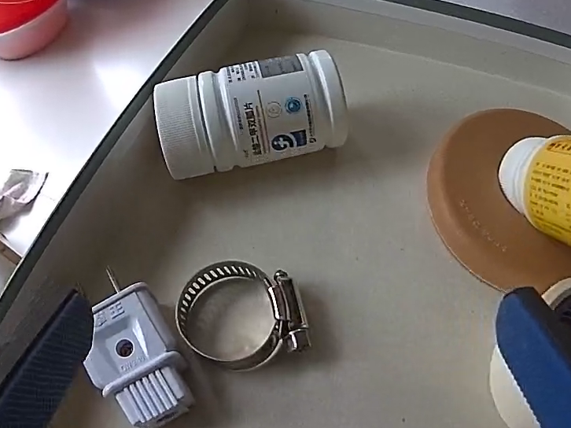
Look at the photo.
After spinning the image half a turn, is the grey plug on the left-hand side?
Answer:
no
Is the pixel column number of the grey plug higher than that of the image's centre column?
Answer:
no
